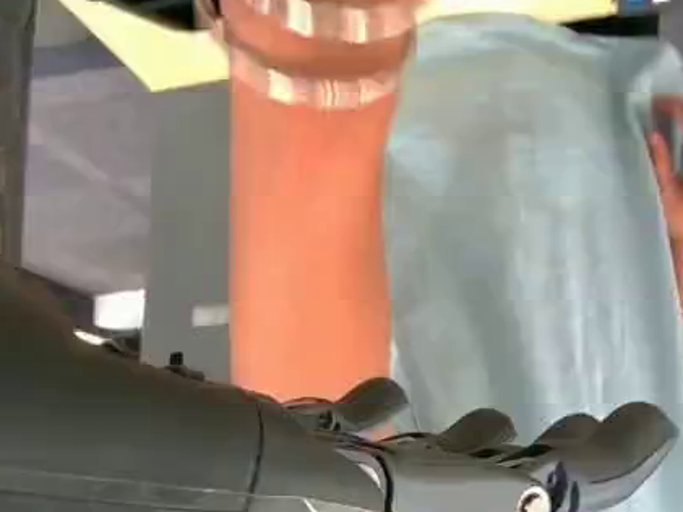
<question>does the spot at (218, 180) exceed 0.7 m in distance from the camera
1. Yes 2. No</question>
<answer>1</answer>
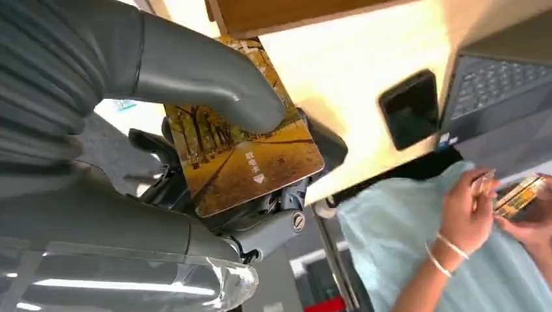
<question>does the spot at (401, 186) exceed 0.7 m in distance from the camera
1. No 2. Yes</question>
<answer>1</answer>
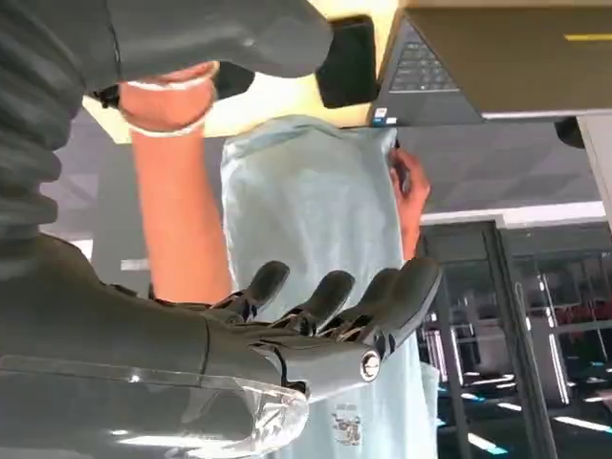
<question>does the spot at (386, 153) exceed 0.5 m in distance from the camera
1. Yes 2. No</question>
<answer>1</answer>
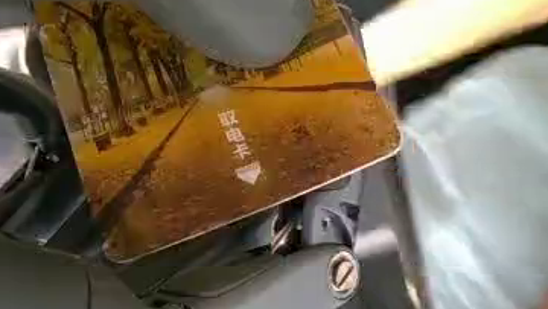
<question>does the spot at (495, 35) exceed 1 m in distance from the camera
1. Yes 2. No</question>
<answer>2</answer>
